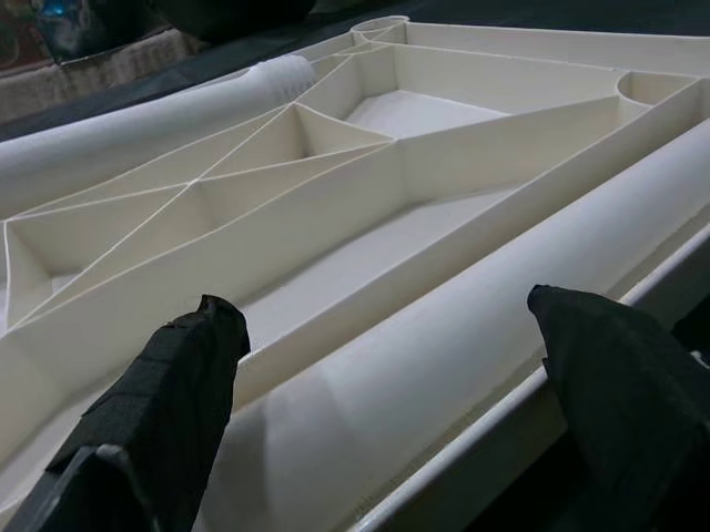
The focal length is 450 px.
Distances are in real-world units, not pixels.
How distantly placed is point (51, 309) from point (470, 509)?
0.436ft

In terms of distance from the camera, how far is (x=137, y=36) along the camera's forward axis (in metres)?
0.867

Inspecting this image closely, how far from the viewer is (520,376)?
10.3cm

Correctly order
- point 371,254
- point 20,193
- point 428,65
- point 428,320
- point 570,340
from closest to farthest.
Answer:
point 570,340, point 428,320, point 371,254, point 20,193, point 428,65

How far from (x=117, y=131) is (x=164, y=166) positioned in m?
0.033

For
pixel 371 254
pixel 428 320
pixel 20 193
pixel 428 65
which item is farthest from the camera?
pixel 428 65

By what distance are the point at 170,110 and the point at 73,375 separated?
159 millimetres

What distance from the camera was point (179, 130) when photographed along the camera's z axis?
25.3 centimetres

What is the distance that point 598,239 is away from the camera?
0.121 m

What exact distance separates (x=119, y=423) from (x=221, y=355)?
0.029m

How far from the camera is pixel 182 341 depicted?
7.6 centimetres

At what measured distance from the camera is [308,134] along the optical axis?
0.265 m

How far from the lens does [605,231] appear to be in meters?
0.123

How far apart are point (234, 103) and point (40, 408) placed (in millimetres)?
186

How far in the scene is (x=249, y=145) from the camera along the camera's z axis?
0.792ft

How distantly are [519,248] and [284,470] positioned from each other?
79 millimetres

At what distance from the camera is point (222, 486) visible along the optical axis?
0.272 feet

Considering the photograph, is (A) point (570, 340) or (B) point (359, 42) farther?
(B) point (359, 42)

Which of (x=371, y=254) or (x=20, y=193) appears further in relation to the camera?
(x=20, y=193)

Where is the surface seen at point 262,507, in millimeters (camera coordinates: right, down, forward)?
(-18, 44, 83)

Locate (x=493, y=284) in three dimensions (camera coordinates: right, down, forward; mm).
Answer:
(33, 5, 113)

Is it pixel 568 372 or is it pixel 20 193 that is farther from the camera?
pixel 20 193

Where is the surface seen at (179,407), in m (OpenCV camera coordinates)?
(-0.027, 0.022, 0.069)
